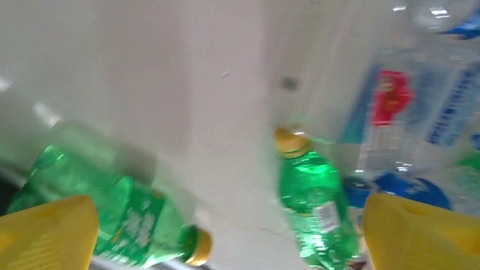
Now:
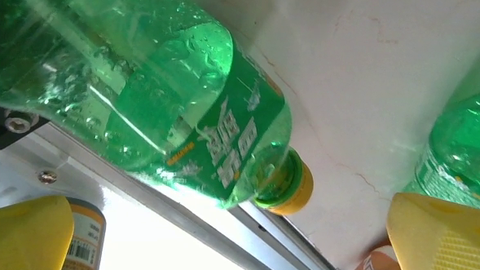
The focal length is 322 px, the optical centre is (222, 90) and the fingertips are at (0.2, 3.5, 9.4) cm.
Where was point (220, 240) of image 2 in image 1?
out of view
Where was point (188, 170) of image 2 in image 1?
[121, 244]
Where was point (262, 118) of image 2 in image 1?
[153, 210]
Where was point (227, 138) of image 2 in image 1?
[136, 224]
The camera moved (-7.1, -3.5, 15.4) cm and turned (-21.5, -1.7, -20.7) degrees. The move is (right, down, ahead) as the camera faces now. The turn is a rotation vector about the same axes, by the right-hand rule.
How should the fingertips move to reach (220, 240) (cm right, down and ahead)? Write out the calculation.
Match in image 1: out of view, so can't triangulate
Estimated depth ≈ 25.8 cm
Right of the camera = (x - centre x) · depth / focal length = (220 - 222) · 25.8 / 322 = -0.2 cm
Down from the camera = (y - centre y) · depth / focal length = (240 - 90) · 25.8 / 322 = 12.0 cm
From the fingertips = (right, down, depth) - fingertips = (-0.2, 12.0, 25.8) - (0.2, 3.5, 9.4) = (-0.4, 8.5, 16.4) cm
Between the fingers? no
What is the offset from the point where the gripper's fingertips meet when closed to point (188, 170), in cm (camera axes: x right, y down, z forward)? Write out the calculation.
Match in image 1: (121, 244)
Lens distortion: small
Without the rotation = (121, 244) rotated by (21.5, 1.7, 20.7) degrees = (116, 76)
Parallax in y = 76 - 170 = -94 px
Pixels from centre = 76 - 90 = -14 px
Depth = (focal length · move down - pixels from centre · move ahead) / parallax = (322 · (-3.5) - (-14) · 15.4) / (-94) = (-1127 - (-215.6)) / (-94) = -911.4 / (-94) = 9.7 cm
Right of the camera = (x - centre x) · depth / focal length = (188 - 222) · 9.7 / 322 = -1.0 cm
Down from the camera = (y - centre y) · depth / focal length = (170 - 90) · 9.7 / 322 = 2.4 cm
From the fingertips = (right, down, depth) - fingertips = (-1.0, 2.4, 9.7) - (0.2, 3.5, 9.4) = (-1.2, -1.1, 0.3) cm
Between the fingers? maybe
